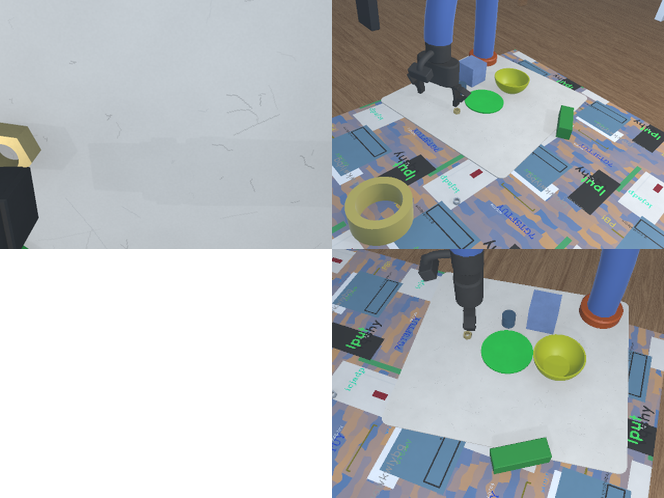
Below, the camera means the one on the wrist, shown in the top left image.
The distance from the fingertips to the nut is 0.056 metres.
